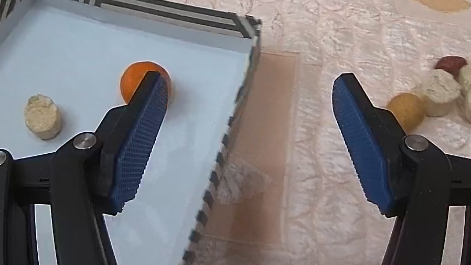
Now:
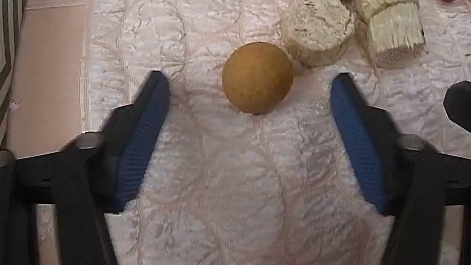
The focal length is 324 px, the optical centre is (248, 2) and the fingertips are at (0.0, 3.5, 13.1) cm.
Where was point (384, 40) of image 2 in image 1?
out of view
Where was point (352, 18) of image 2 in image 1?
[459, 87]
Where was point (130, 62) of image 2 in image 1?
[326, 97]
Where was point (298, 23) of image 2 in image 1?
[429, 86]
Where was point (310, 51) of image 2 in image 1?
[434, 104]
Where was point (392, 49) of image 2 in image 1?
out of view
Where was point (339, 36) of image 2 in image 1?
[451, 96]
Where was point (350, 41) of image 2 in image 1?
[454, 104]
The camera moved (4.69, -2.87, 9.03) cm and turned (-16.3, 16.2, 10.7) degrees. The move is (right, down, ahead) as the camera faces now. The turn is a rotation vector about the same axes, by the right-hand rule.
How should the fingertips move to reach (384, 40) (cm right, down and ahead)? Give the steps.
Match in image 1: out of view, so can't triangulate
Estimated depth: about 12.7 cm
Right of the camera: about 5.7 cm
Down from the camera: about 1.6 cm
Offset = (right, down, depth) - fingertips = (5.7, 1.6, 12.7) - (0.0, 3.5, 13.1) = (5.7, -1.9, -0.4) cm
Between the fingers? no
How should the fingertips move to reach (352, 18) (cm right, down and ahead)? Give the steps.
Match in image 1: (459, 87)
Lens distortion: too large to triangulate
Estimated depth: about 13.1 cm
Right of the camera: about 4.4 cm
Down from the camera: about 0.7 cm
Offset = (right, down, depth) - fingertips = (4.4, 0.7, 13.1) - (0.0, 3.5, 13.1) = (4.4, -2.8, 0.0) cm
Between the fingers? no
